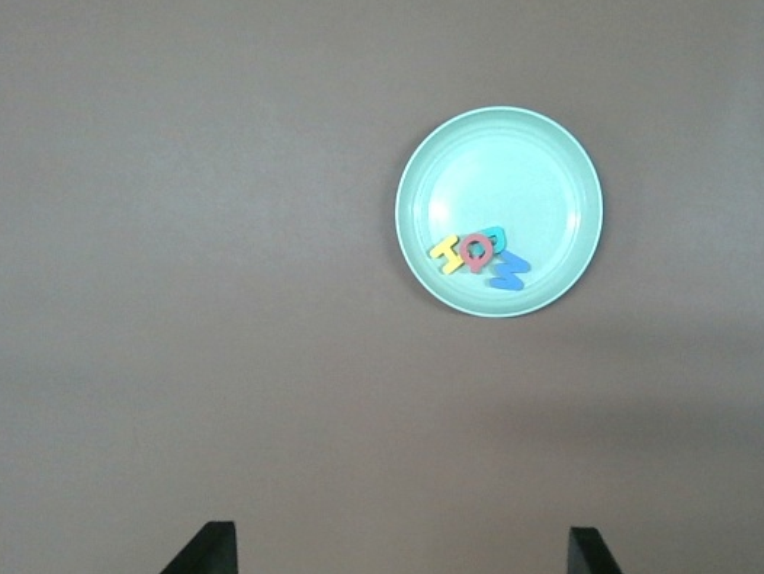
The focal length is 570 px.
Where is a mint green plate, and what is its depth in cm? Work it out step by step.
Pixel: (497, 167)
Edge pixels: (498, 108), (498, 316)
Span in pixels = 316 - 108 = 208 px
Real span ~ 19.8 cm
Depth = focal length * real span / span in pixels = 570 * 19.8 / 208 = 54.3 cm
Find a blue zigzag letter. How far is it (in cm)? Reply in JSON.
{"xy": [507, 281], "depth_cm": 57.0}
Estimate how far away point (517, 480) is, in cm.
60.9
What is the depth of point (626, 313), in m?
0.578
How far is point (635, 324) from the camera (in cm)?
58.0
